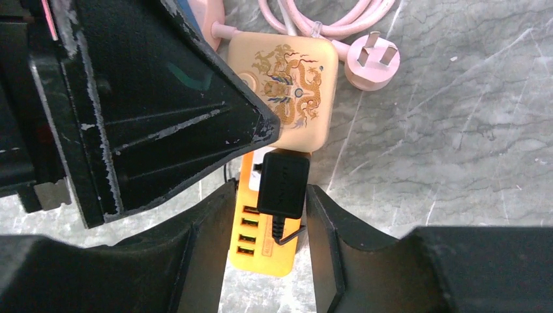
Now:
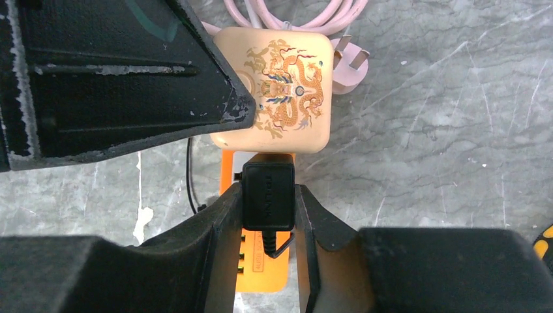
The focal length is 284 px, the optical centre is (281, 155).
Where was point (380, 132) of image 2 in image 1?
[428, 133]
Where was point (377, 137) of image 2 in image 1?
[426, 138]
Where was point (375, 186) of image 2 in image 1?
[425, 189]
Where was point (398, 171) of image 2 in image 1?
[450, 173]
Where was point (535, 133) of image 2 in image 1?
out of view
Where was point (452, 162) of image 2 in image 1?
[514, 163]
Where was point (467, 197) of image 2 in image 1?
[534, 203]
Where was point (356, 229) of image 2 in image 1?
[404, 233]
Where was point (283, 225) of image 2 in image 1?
moved
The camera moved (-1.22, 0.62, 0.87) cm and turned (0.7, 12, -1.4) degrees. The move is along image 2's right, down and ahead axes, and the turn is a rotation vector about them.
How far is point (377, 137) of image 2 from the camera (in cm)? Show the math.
Same point in image 1: (426, 138)
Lens distortion: small
With the camera's turn undone = (426, 138) rotated by (-0.7, -12, 1.4) degrees = (358, 145)
Parallax in x = 358 − 377 = -19 px
Pixels from centre = 358 − 281 = 77 px
Depth = (focal length × move right − pixels from centre × move ahead) ÷ parallax = (284 × (-1.22) − 77 × 0.87) ÷ (-19) = (-346.48 − 66.99) ÷ (-19) = -413.47 ÷ (-19) = 21.8 cm
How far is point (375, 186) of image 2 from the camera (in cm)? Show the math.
Same point in image 1: (425, 189)
Lens distortion: small
With the camera's turn undone = (425, 189) rotated by (-0.7, -12, 1.4) degrees = (356, 192)
Parallax in x = 356 − 375 = -19 px
Pixels from centre = 356 − 281 = 75 px
Depth = (focal length × move right − pixels from centre × move ahead) ÷ parallax = (284 × (-1.22) − 75 × 0.87) ÷ (-19) = (-346.48 − 65.25) ÷ (-19) = -411.73 ÷ (-19) = 21.7 cm
